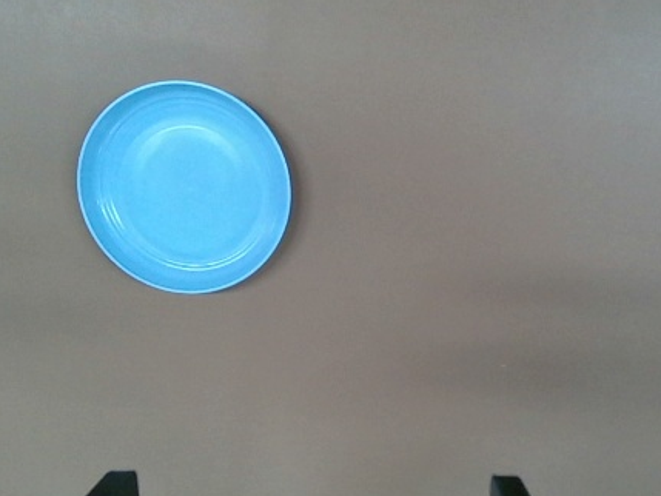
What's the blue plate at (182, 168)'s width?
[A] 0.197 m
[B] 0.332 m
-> A
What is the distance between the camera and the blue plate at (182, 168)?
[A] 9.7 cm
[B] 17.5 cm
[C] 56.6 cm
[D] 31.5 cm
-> C
